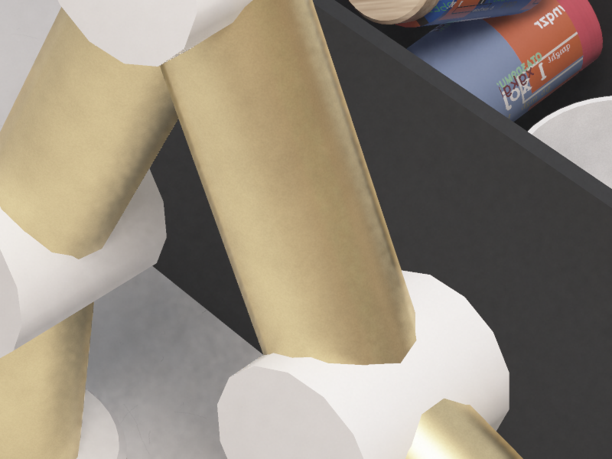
Tell me the distance from the viewpoint to the spot at (265,53).
Answer: Approximately 0.875 m.
need distance the spot at (478,37) to the spot at (212,390)
Answer: Approximately 0.233 m.
Is the spot at (478,37) in front of the spot at (497,282), as seen from the camera? Return a boolean.
Answer: False
Give the 3D distance separating the spot at (161,189) and the spot at (497,282).
Answer: Approximately 0.236 m.
